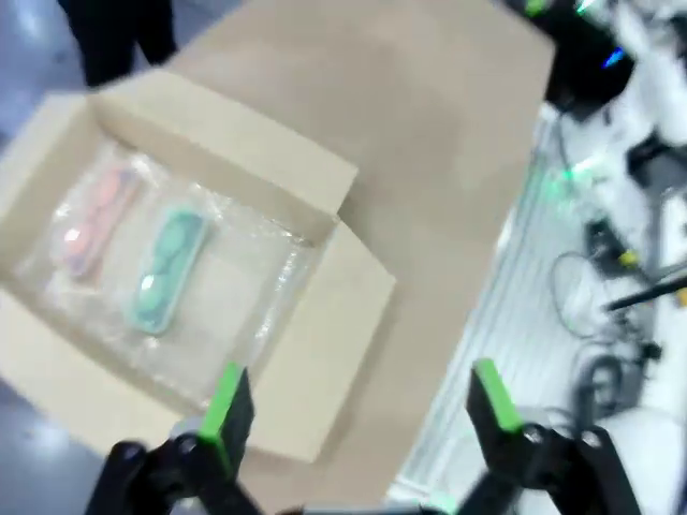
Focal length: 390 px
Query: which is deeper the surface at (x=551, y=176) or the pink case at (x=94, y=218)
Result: The surface at (x=551, y=176)
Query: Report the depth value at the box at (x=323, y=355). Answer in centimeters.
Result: 39.9 centimeters
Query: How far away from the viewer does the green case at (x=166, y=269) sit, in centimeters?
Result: 44.8 centimeters
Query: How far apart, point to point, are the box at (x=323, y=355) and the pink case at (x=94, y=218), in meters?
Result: 0.349 meters
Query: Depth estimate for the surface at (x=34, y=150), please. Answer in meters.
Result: 0.360 meters
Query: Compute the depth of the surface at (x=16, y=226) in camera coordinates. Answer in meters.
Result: 0.366 meters
